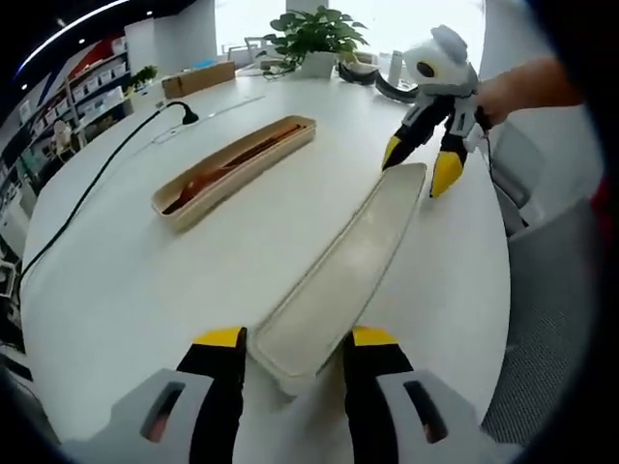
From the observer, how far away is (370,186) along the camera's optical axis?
0.217 m

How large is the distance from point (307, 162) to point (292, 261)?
0.134 metres

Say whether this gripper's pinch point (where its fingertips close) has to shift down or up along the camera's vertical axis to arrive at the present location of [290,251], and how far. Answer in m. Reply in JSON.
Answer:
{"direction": "up", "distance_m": 0.037}

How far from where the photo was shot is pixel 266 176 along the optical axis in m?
0.216

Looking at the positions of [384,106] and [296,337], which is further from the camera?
[384,106]

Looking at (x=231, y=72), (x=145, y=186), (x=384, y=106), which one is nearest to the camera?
(x=145, y=186)

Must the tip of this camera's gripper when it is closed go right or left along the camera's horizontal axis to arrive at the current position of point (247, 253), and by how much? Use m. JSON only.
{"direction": "left", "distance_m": 0.042}

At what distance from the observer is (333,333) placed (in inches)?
4.31

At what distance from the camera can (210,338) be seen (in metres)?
0.088

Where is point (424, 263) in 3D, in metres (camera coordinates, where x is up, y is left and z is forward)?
(-0.026, -0.107, 0.158)

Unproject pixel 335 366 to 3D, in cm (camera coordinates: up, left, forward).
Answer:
(-8.0, -1.9, 10.4)

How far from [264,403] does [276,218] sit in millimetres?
146

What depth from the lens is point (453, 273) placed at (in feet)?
0.498

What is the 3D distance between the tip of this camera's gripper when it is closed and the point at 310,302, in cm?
1.0

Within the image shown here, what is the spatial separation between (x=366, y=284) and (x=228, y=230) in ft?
0.392

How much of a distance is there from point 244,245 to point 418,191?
170 millimetres

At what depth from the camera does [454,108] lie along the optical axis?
0.144 metres

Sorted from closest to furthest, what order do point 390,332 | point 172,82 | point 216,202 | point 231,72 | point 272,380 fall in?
point 272,380, point 390,332, point 216,202, point 172,82, point 231,72

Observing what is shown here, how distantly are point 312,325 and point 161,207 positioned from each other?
176mm

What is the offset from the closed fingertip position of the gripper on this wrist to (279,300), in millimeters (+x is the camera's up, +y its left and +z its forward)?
(6, 14, 10)

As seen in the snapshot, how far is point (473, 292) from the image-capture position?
0.139 metres

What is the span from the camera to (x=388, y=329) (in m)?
0.124

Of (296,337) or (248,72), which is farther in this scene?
(248,72)

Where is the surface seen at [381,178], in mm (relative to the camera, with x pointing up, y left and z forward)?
(63, -88, 214)

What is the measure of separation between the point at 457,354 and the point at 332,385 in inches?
4.15

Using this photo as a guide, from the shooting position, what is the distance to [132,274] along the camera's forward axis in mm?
135

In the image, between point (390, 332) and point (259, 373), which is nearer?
point (259, 373)
